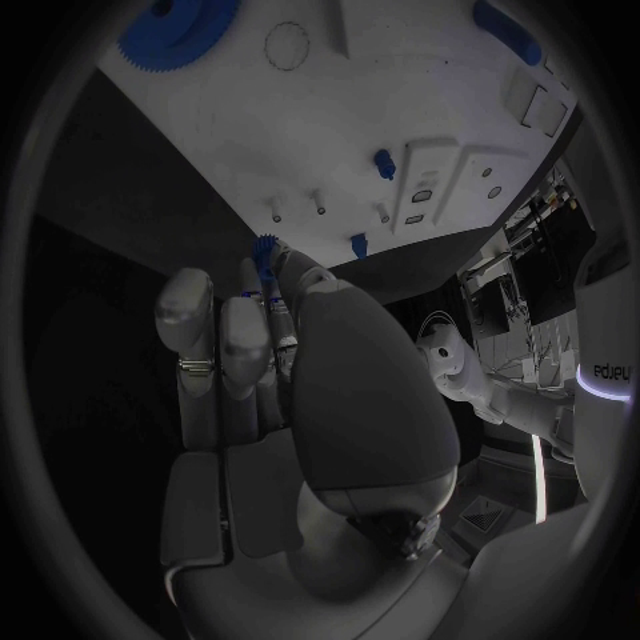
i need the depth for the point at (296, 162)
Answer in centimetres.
I'd estimate 11.8 cm.
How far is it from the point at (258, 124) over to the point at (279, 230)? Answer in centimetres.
Roughly 10.4 cm in a straight line.
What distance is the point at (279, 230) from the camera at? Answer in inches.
It's roughly 7.4 in from the lens.
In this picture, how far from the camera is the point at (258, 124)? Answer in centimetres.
8.6 cm or so.
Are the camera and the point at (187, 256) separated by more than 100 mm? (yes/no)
Yes.
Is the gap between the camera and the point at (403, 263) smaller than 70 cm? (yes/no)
Yes.
